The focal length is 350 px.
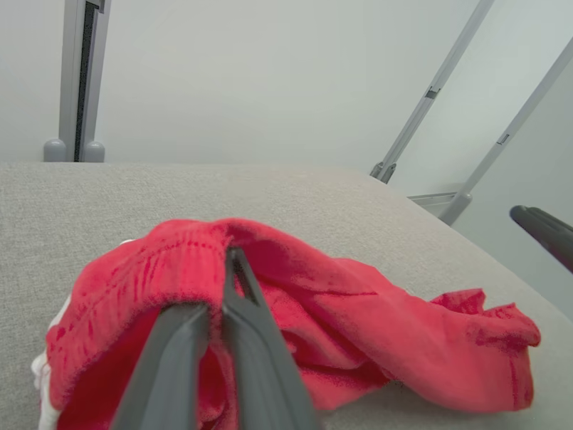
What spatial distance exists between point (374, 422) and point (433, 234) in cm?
36.8

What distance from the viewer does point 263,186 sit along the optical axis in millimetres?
469

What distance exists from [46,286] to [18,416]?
8.3 cm

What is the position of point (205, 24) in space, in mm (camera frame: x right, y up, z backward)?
(-152, 359, -648)

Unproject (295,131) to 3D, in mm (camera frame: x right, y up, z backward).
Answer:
(20, 225, -966)

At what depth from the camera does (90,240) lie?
250 millimetres

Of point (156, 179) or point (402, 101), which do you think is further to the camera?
point (402, 101)

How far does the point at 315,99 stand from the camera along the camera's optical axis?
0.937m

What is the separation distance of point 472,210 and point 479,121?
1.361ft

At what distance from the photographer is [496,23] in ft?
3.791

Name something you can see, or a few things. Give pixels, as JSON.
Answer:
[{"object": "red cloth", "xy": [371, 310]}]

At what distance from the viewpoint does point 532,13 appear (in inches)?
48.26

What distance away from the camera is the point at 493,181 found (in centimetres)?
122.5

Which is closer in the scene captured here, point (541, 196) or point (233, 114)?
point (233, 114)

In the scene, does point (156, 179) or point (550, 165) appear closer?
point (156, 179)

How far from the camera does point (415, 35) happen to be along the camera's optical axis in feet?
3.316

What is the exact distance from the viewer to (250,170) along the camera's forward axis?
1.674 ft

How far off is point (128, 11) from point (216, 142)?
0.340m
